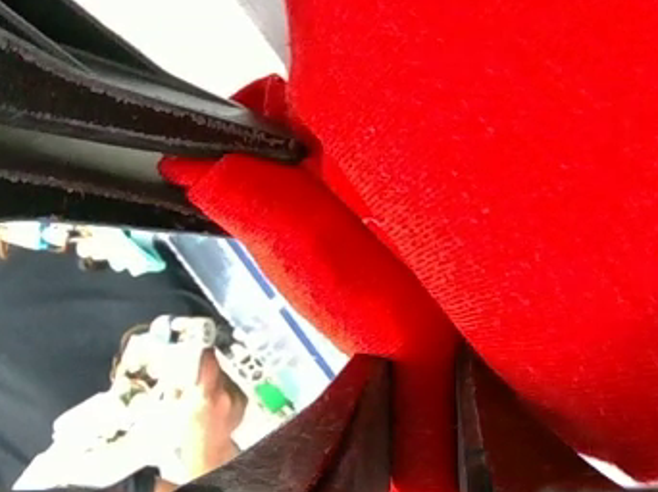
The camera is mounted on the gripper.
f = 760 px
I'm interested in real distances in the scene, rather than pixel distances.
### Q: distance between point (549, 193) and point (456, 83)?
1.8 cm.

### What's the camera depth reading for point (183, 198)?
12.6 cm.

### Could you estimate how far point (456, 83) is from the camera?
9.4 cm.

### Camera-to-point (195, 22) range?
21.4 cm.

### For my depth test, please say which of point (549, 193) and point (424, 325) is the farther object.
Point (424, 325).

